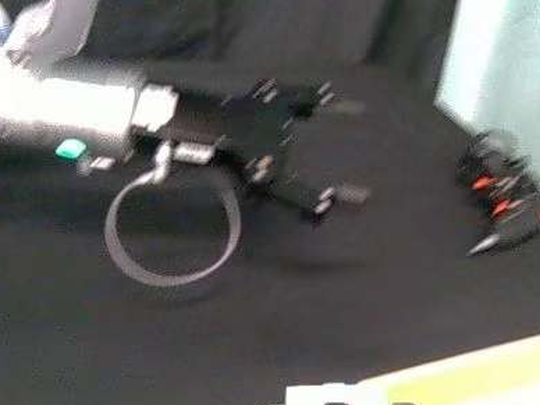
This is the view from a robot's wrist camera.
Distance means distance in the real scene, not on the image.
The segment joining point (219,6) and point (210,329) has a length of 576 mm.
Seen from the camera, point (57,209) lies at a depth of 450 mm.
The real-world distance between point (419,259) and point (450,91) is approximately 722 mm.
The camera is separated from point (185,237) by 436 mm.
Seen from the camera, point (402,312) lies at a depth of 392 mm.
